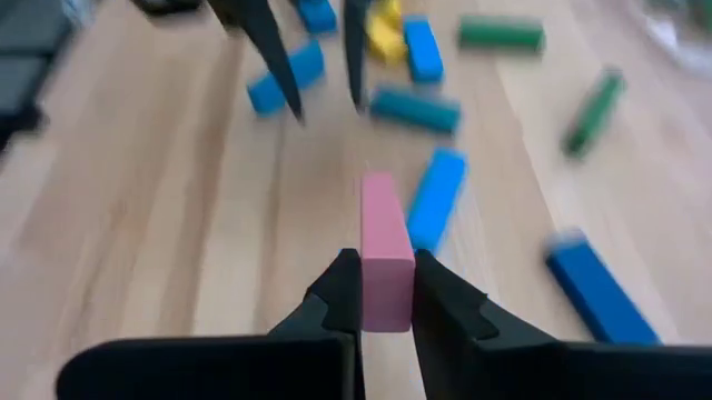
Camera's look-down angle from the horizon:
59°
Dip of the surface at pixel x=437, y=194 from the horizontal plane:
0°
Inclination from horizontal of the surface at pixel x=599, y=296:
2°
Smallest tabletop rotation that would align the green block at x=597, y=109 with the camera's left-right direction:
53°
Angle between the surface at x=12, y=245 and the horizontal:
0°
